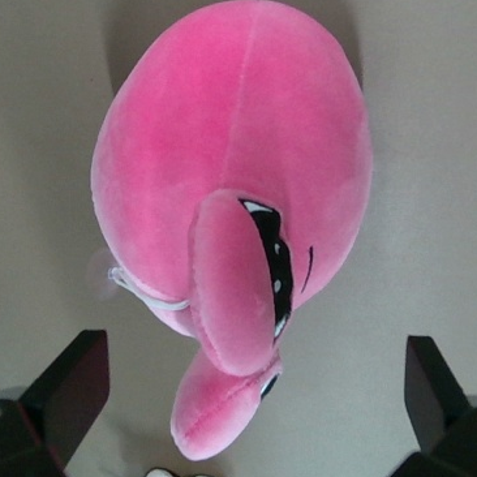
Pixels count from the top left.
**Distance of the toy from the gripper fingertips in cm? A rough figure will do. Write numbers in words.**
seven centimetres

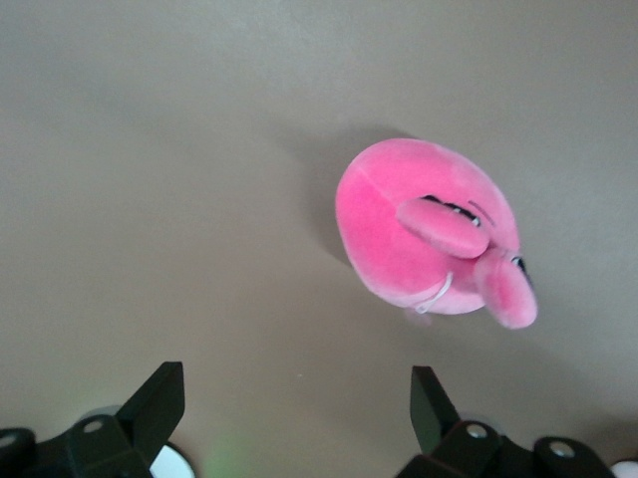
**Distance of the toy from the gripper fingertips in cm? A rough figure will do. Write numbers in words.**
thirteen centimetres

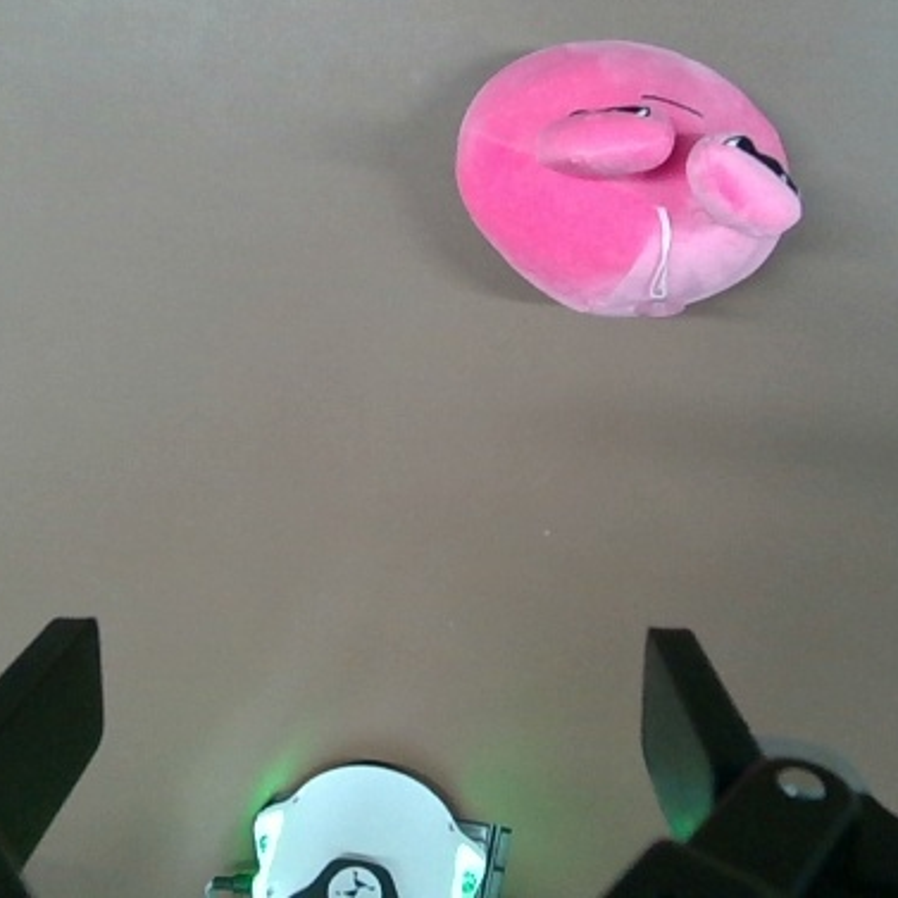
**Distance of the toy at column 622, row 172 from the gripper fingertips in cm? A rough figure will do. Write numbers in words.**
thirty centimetres

